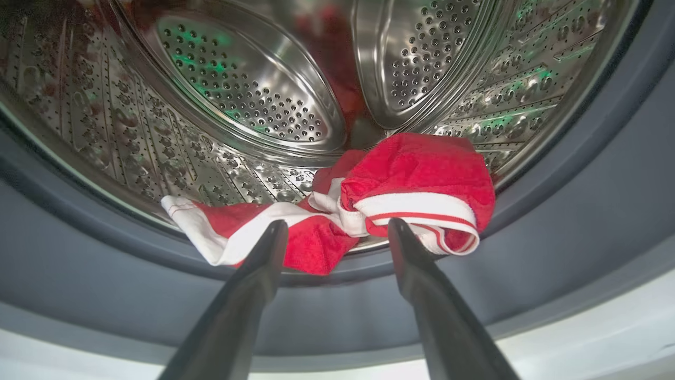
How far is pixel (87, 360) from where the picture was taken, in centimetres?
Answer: 13.3 cm.
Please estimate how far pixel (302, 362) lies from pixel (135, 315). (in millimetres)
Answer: 112 mm.
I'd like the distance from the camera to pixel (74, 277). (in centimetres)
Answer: 14.8 cm.
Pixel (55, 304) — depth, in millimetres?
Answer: 133 mm.
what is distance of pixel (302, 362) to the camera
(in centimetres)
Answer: 16.7 cm.
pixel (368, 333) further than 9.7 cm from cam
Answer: Yes.
